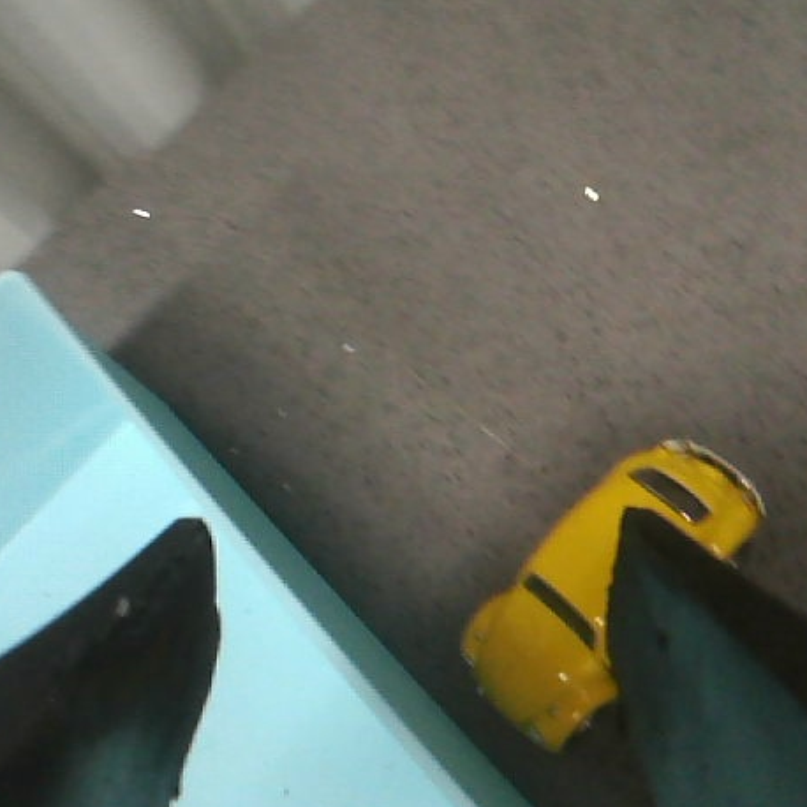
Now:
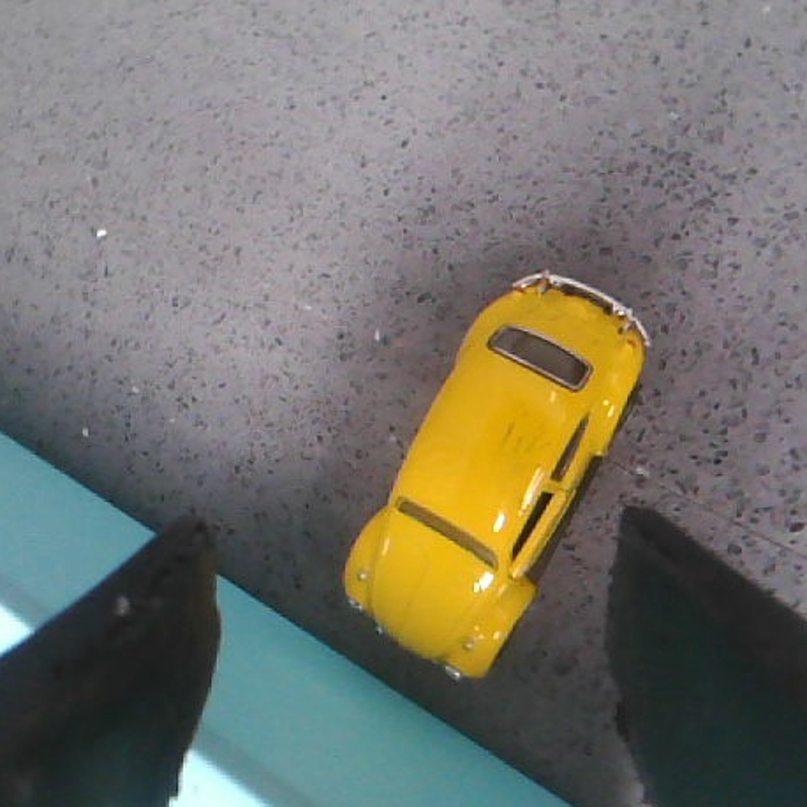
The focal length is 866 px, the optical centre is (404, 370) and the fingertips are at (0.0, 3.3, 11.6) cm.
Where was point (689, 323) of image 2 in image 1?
[802, 510]
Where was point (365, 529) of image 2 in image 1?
[490, 602]
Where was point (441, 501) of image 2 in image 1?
[563, 583]
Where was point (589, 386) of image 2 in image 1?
[705, 527]
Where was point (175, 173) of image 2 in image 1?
[415, 318]
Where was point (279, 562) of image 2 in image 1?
[409, 622]
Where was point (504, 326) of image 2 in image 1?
[646, 467]
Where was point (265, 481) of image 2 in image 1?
[415, 555]
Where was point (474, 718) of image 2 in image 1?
[541, 790]
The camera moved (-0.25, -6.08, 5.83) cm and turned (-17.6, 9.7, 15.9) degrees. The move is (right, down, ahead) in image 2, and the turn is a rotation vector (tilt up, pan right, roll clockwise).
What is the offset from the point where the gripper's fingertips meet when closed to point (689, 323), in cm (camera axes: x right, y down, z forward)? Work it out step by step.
Same point in image 1: (802, 510)
Lens distortion: small
Without the rotation = (802, 510) rotated by (17.6, -9.7, -15.9) degrees = (627, 154)
Parallax in y = 154 - 323 = -169 px
Pixels from centre = 154 - 370 = -216 px
Depth = (focal length * move down - pixels from centre * move ahead) / parallax = (866 * (-6.08) - (-216) * 5.83) / (-169) = (-5265.28 - (-1259.28)) / (-169) = -4006 / (-169) = 23.7 cm
Right of the camera = (x - centre x) * depth / focal length = (689 - 404) * 23.7 / 866 = 7.8 cm
Down from the camera = (y - centre y) * depth / focal length = (323 - 370) * 23.7 / 866 = -1.3 cm
From the fingertips = (right, down, depth) - fingertips = (7.8, -1.3, 23.7) - (0.0, 3.3, 11.6) = (7.8, -4.6, 12.1) cm
Between the fingers? no
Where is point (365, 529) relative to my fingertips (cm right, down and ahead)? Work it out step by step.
Same point in image 1: (490, 602)
Lens distortion: small
Without the rotation = (490, 602) rotated by (17.6, -9.7, -15.9) degrees = (365, 322)
Parallax in y = 322 - 529 = -207 px
Pixels from centre = 322 - 370 = -48 px
Depth = (focal length * move down - pixels from centre * move ahead) / parallax = (866 * (-6.08) - (-48) * 5.83) / (-207) = (-5265.28 - (-279.84)) / (-207) = -4985.44 / (-207) = 24.1 cm
Right of the camera = (x - centre x) * depth / focal length = (365 - 404) * 24.1 / 866 = -1.1 cm
Down from the camera = (y - centre y) * depth / focal length = (529 - 370) * 24.1 / 866 = 4.4 cm
From the fingertips = (right, down, depth) - fingertips = (-1.1, 4.4, 24.1) - (0.0, 3.3, 11.6) = (-1.1, 1.1, 12.5) cm
Between the fingers? no
